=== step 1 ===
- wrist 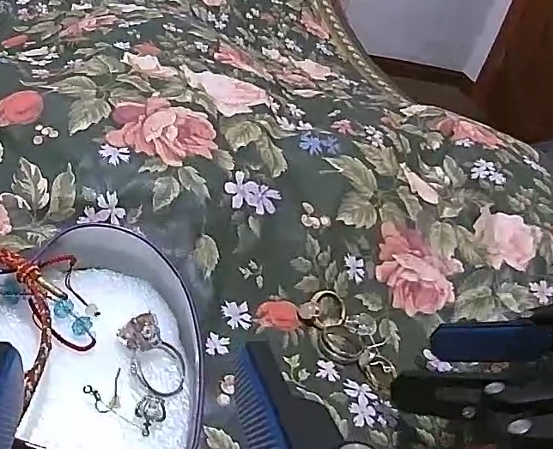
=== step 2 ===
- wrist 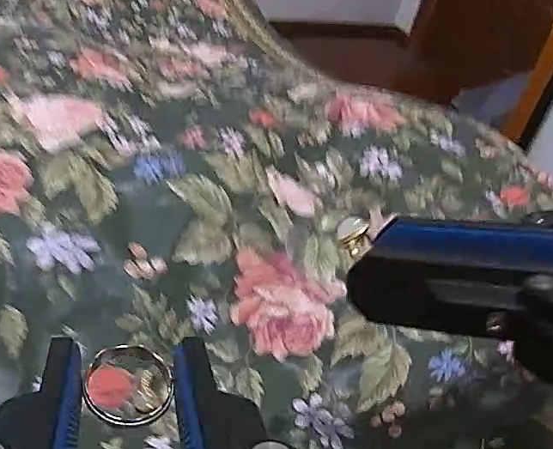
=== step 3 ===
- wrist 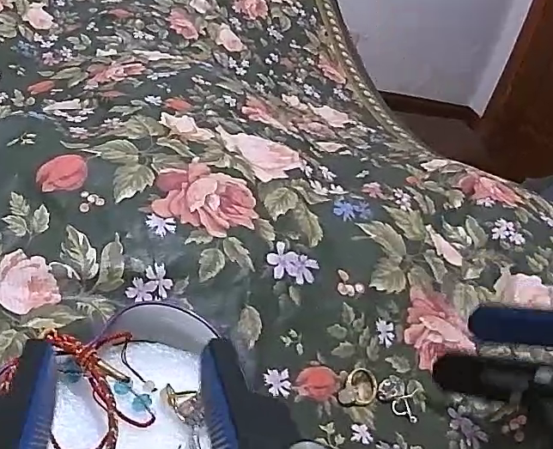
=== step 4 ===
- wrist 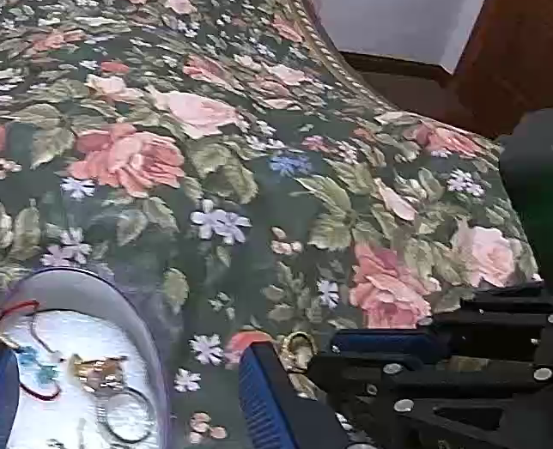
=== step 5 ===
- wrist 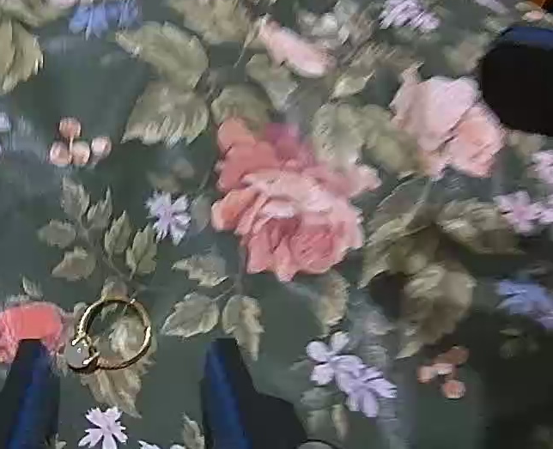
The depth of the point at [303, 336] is one hundred fifty-six millimetres.
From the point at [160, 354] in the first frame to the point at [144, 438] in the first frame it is thirty-four millimetres.
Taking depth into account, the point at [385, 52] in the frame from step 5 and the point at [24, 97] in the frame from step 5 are one hundred forty-one millimetres apart.
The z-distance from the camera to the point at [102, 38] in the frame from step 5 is one hundred sixty-eight millimetres.
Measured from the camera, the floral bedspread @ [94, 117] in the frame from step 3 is three hundred forty-three millimetres away.
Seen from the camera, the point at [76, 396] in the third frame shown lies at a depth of one hundred seventy-four millimetres.
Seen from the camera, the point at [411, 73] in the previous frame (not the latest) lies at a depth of two thousand three hundred seventy-one millimetres.
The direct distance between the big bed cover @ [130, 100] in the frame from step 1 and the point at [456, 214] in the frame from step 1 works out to two hundred twelve millimetres.
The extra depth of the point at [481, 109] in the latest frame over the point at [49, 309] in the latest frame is forty-eight millimetres.
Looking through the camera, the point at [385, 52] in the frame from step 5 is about two hundred seven millimetres away.
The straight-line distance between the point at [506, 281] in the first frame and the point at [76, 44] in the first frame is three hundred twenty-six millimetres.
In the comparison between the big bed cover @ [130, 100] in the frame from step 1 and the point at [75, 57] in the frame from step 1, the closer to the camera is the big bed cover @ [130, 100] in the frame from step 1.
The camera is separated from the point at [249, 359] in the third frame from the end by two hundred forty-two millimetres.
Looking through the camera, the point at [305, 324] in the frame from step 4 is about two hundred fifty-six millimetres away.
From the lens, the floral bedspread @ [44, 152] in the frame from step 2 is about two hundred forty-seven millimetres away.
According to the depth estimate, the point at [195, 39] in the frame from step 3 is six hundred fifty-four millimetres from the camera.
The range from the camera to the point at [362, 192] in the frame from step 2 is two hundred ninety-three millimetres.
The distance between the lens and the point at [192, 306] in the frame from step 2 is two hundred thirty-one millimetres.
